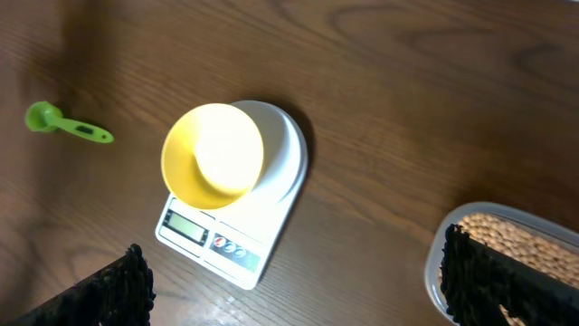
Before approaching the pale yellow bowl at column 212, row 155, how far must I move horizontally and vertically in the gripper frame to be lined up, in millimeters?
Left by 94mm, down by 72mm
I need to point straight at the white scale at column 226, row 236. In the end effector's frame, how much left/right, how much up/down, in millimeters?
Left by 76mm, down by 165mm
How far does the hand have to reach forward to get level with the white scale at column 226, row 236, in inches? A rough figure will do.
9in
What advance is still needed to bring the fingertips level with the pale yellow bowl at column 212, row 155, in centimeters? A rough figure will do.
26cm
